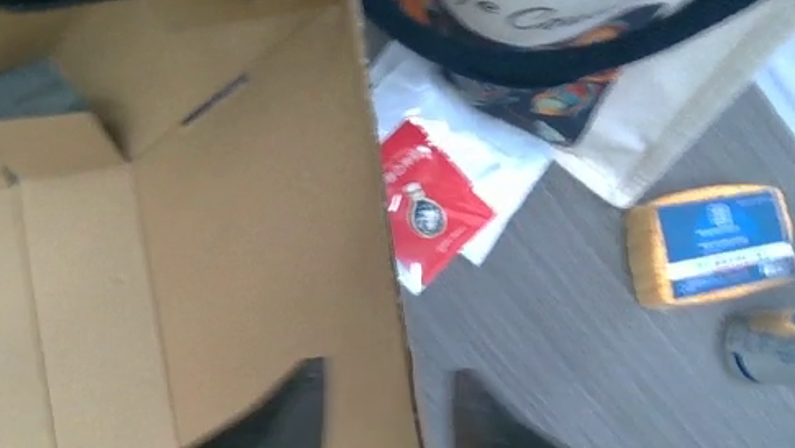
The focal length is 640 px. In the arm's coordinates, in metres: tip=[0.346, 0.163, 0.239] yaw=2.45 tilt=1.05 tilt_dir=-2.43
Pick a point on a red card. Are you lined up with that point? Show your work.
Red card: at (436, 212)
Spot straight below the gripper: (282, 386)
Error right in the picture ≈ 0.087 m
Error up in the picture ≈ 0.103 m
Picture right, in the arm's axes = (cos(yaw), sin(yaw)) = (cos(2.45), sin(2.45)) = (-0.770, 0.638)
Picture up, in the arm's axes = (-sin(yaw), cos(yaw)) = (-0.638, -0.770)
Move = error right × picture right + error up × picture up = 0.087 × (-0.770, 0.638) + 0.103 × (-0.638, -0.770) = (-0.133, -0.024) m
Target = tip + move = (0.346, 0.163) + (-0.133, -0.024) = (0.213, 0.139) m
Distance to move = √((-0.133)² + (-0.024)²) = 0.135 m
Lined up (within 0.02 m)? 0.135 ≥ 0.02, so no
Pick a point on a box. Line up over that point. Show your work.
Box: at (102, 278)
Spot straight below the gripper: (282, 386)
Error right in the picture ≈ -0.096 m
Error up in the picture ≈ 0.054 m
Picture right, in the arm's axes = (cos(yaw), sin(yaw)) = (cos(2.45), sin(2.45)) = (-0.770, 0.638)
Picture up, in the arm's axes = (-sin(yaw), cos(yaw)) = (-0.638, -0.770)
Move = error right × picture right + error up × picture up = -0.096 × (-0.770, 0.638) + 0.054 × (-0.638, -0.770) = (0.039, -0.103) m
Target = tip + move = (0.346, 0.163) + (0.039, -0.103) = (0.385, 0.060) m
Distance to move = √(0.039² + (-0.103)²) = 0.110 m
Lined up before moving (within 0.02 m)? 0.110 ≥ 0.02, so no
